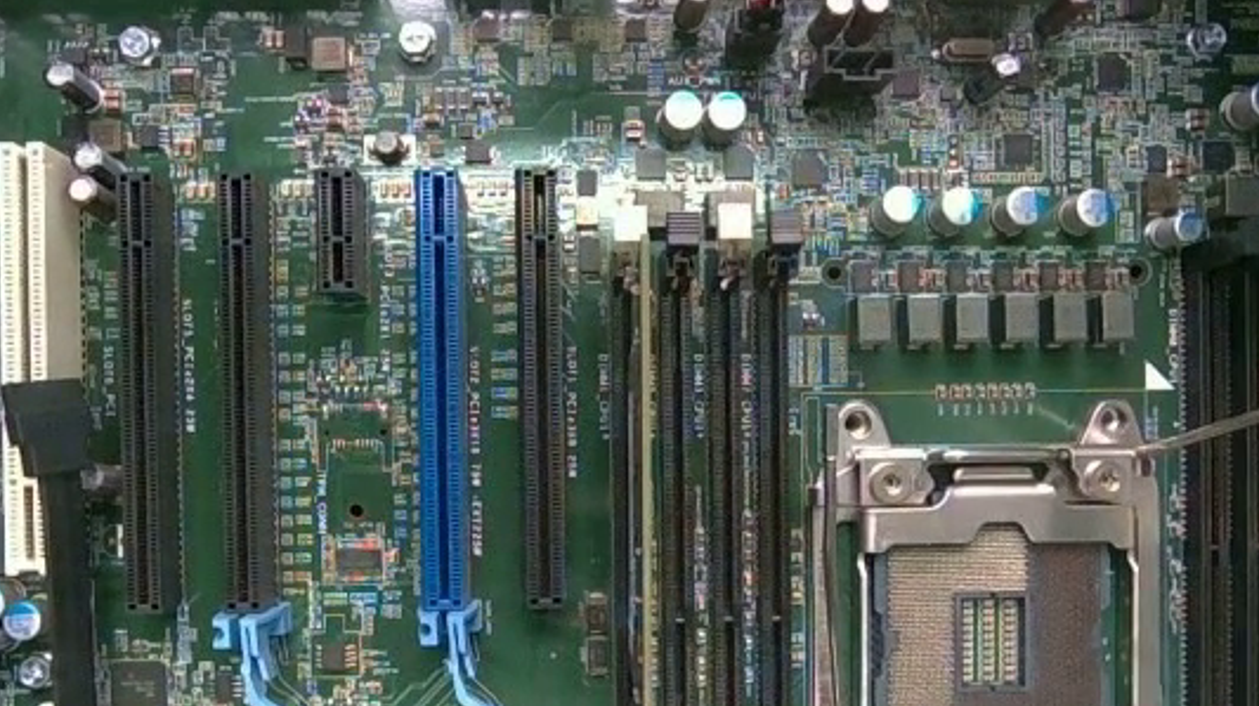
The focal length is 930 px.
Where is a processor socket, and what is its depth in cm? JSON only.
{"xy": [1007, 645], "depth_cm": 19.9}
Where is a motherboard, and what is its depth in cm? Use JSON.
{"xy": [603, 350], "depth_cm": 20.0}
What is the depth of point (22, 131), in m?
0.197
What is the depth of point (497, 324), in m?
0.199
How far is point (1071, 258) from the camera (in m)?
0.201
